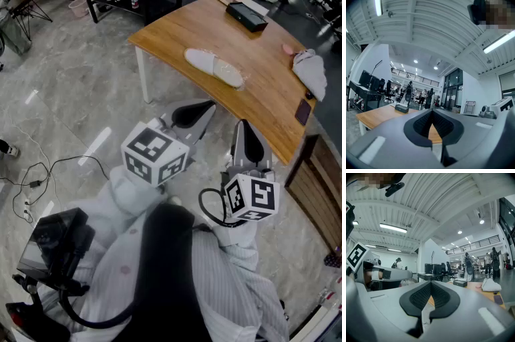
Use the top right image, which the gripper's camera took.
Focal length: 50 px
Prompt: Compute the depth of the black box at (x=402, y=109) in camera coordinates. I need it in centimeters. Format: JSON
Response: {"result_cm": 78.5}

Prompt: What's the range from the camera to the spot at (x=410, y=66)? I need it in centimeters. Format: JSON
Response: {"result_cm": 650.4}

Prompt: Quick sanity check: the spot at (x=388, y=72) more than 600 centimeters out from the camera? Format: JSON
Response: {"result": false}

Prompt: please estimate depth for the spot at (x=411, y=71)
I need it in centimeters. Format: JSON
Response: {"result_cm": 677.4}

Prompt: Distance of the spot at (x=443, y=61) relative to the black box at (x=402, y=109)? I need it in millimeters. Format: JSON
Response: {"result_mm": 5711}

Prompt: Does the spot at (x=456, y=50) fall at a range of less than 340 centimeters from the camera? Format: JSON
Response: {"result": true}

